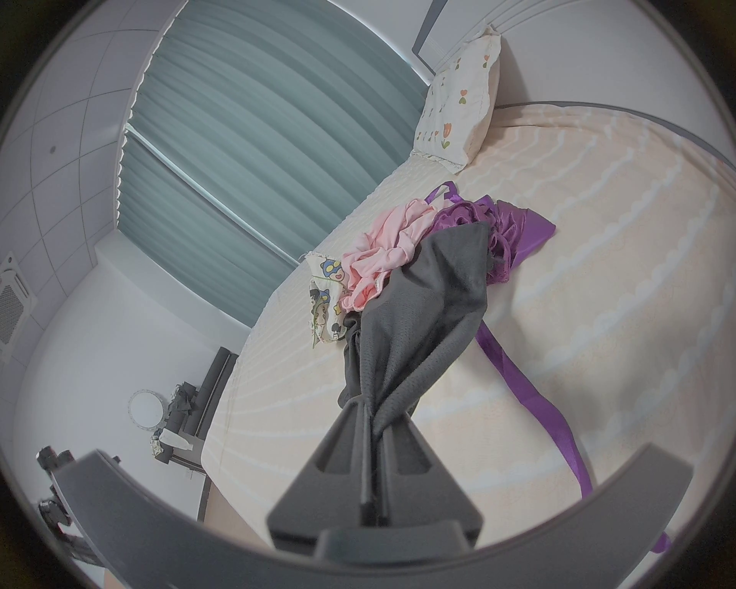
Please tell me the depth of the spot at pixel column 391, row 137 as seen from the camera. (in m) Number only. 1.155
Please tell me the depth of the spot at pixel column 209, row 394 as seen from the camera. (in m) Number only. 1.860
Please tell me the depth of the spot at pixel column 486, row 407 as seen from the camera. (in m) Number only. 0.155
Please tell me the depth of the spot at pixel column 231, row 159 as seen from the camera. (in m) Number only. 1.217
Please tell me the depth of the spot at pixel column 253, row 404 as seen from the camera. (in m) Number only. 0.585
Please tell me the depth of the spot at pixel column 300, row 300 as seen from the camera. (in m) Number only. 0.850
